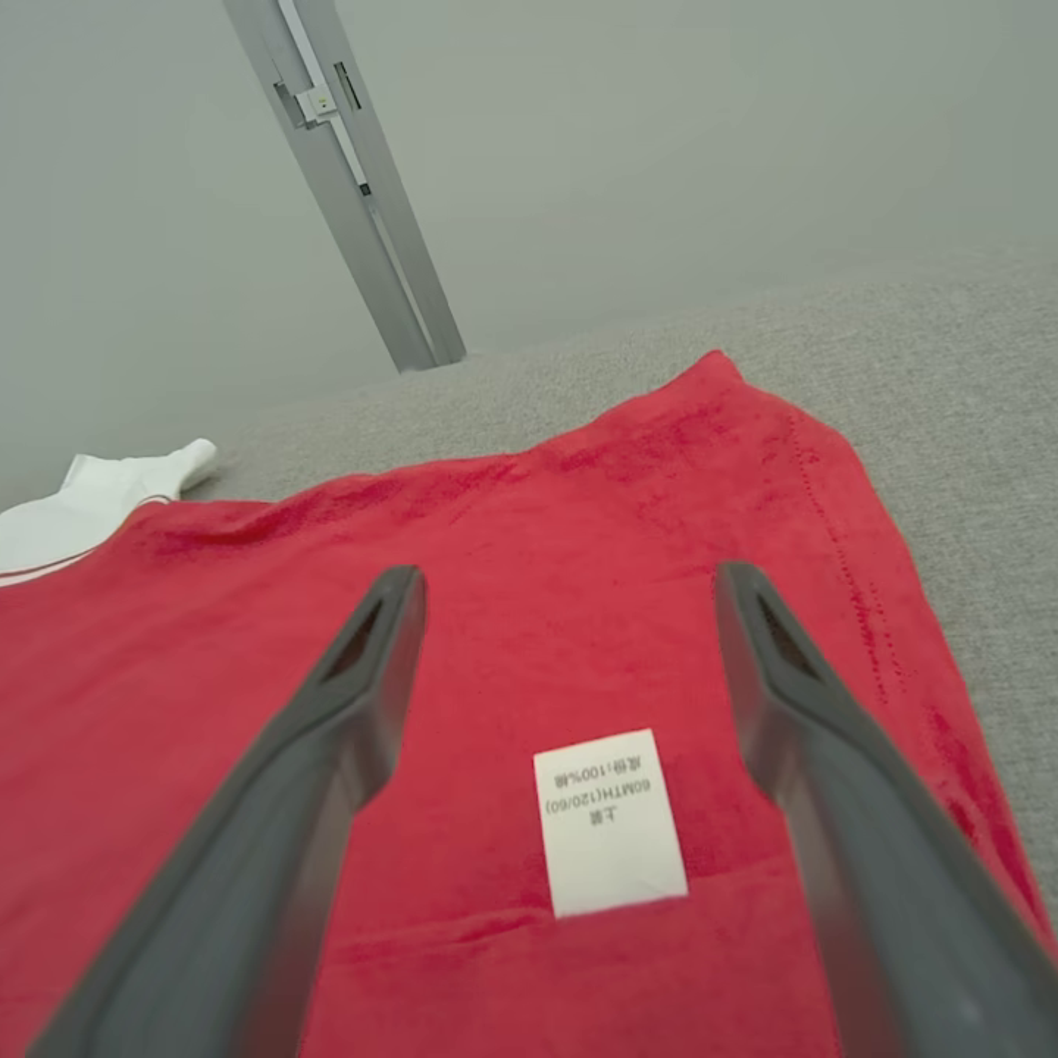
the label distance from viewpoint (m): 0.148
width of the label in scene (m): 0.027
